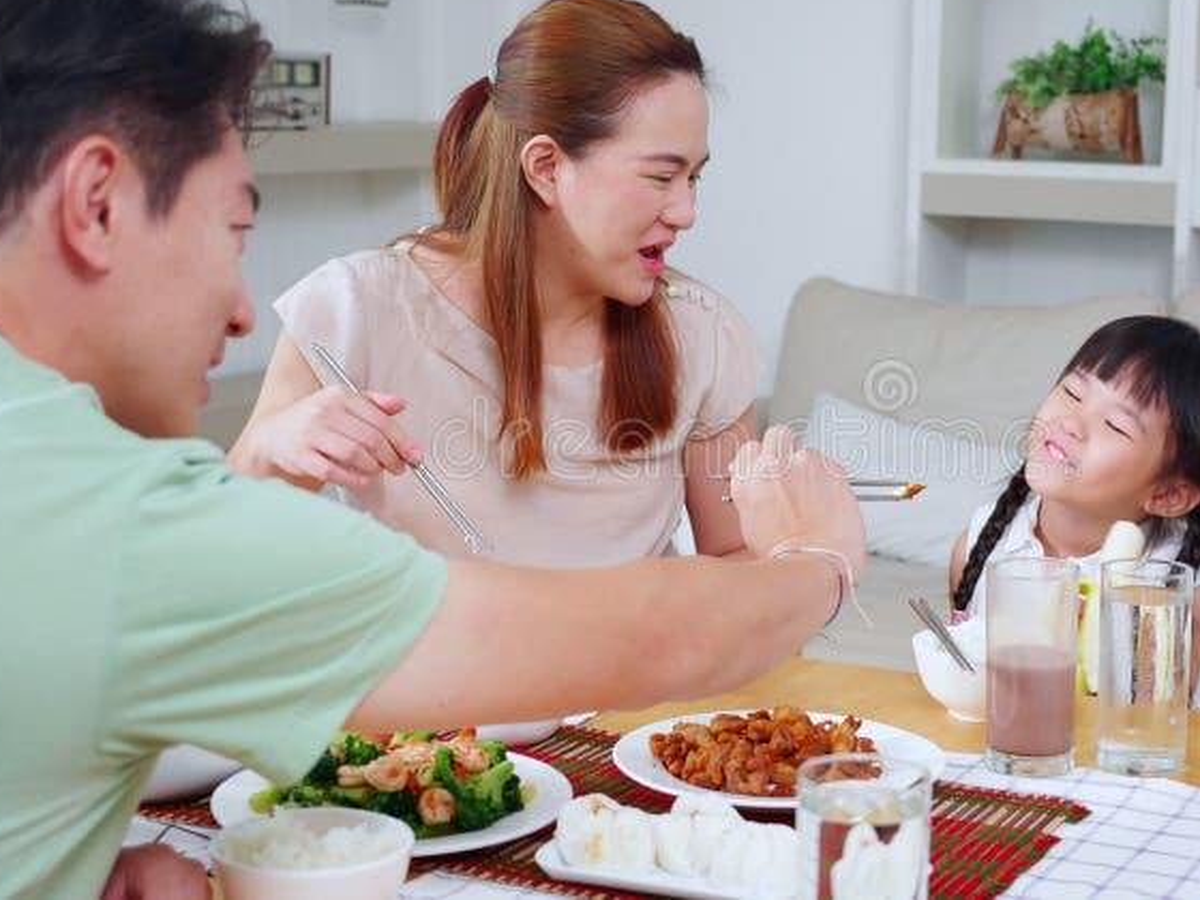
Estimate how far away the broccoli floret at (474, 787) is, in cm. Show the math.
Edges: (437, 779), (520, 779)
True size ≈ 5.7 cm
Size in pixels = 520 − 437 = 83 px
Focal length ≈ 1960 px
Depth = focal length × true size / size in pixels = 1960 × 5.7 / 83 = 134.6 cm
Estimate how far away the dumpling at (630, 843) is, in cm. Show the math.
Edges: (631, 808), (632, 870)
True size ≈ 4.0 cm
Size in pixels = √((632 − 631)² + (870 − 808)²) = 62 px
Depth = focal length × true size / size in pixels = 1960 × 4.0 / 62 = 126.5 cm
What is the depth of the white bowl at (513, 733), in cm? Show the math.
Edges: (475, 731), (562, 724)
True size ≈ 7.0 cm
Size in pixels = √((562 − 475)² + (731 − 724)²) = 87 px
Depth = focal length × true size / size in pixels = 1960 × 7.0 / 87 = 157.7 cm
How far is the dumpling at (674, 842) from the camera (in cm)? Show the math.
Edges: (679, 800), (681, 875)
True size ≈ 4.8 cm
Size in pixels = √((681 − 679)² + (875 − 800)²) = 75 px
Depth = focal length × true size / size in pixels = 1960 × 4.8 / 75 = 125.4 cm
